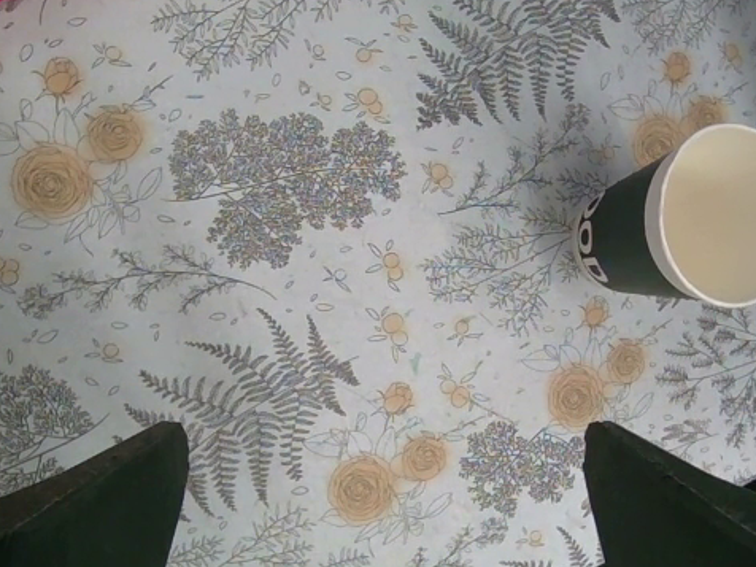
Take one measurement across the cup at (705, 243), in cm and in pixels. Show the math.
Physical size ≈ 8.6 cm
Edges: (654, 162), (745, 306)
Apparent size = √((745 − 654)² + (306 − 162)²) = 170 px
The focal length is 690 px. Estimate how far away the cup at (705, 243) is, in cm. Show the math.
Distance = focal length × physical size / apparent size = 690 × 8.6 / 170 = 34.9 cm
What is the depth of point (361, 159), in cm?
39.8
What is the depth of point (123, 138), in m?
0.365
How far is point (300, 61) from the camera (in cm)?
38.8
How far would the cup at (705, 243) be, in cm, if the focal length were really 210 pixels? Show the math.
Distance = focal length × physical size / apparent size = 210 × 8.6 / 170 = 10.6 cm
